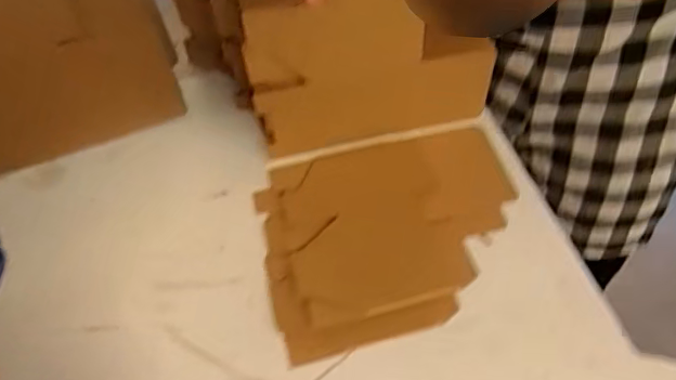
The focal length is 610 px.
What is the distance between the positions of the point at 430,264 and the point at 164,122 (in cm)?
36.6

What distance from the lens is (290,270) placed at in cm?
59.7

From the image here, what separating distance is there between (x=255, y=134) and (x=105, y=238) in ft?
0.66

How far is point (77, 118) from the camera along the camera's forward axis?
729 millimetres

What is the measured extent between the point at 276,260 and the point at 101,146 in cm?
27.0

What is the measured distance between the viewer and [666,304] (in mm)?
1629

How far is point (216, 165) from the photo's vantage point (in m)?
0.70

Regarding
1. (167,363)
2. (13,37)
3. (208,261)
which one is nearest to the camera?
(167,363)

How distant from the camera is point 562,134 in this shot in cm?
76.7

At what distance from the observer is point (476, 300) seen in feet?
1.86

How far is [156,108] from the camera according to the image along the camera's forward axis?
0.73 meters

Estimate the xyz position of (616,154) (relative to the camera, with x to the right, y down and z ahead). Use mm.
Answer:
(348, -45, 746)

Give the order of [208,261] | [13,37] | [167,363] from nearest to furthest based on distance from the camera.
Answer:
[167,363], [208,261], [13,37]

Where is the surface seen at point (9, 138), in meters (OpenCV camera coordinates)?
(-0.373, -0.059, 0.721)

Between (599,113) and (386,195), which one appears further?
(599,113)

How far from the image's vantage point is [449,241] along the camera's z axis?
1.978ft

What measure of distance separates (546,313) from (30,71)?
24.16 inches

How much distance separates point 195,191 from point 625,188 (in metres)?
0.54

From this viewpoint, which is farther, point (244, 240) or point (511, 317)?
point (244, 240)

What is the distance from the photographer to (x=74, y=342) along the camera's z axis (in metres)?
0.56

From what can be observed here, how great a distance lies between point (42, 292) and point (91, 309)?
0.05 metres

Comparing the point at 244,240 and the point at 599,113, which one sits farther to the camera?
the point at 599,113

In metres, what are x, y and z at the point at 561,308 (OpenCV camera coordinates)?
(0.209, 0.110, 0.559)
